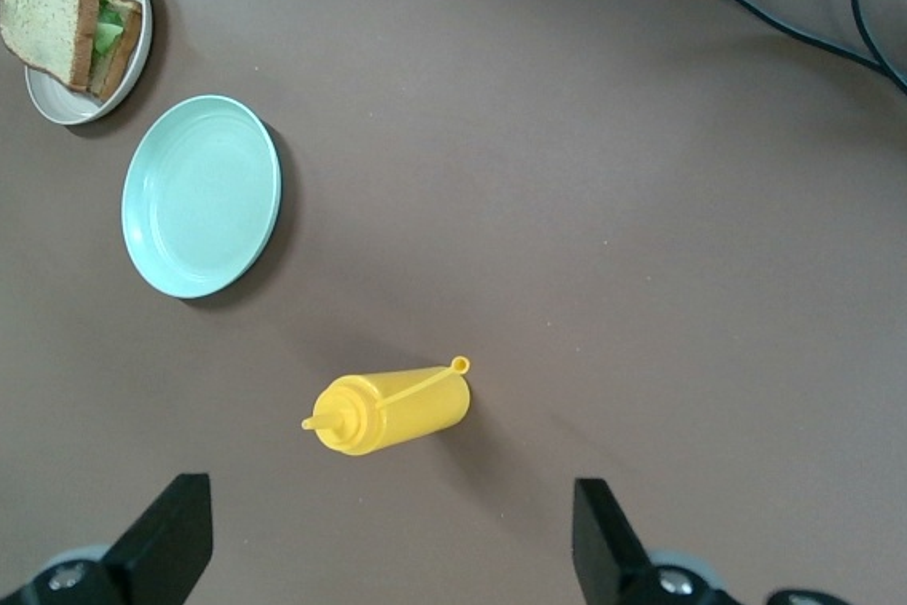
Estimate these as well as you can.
The gripper's remaining advance to be level with the yellow squeeze bottle @ <364, 414> is 18.6 cm.
The left/right displacement of the yellow squeeze bottle @ <364, 414> relative to the tool tip is 3.0 cm left.
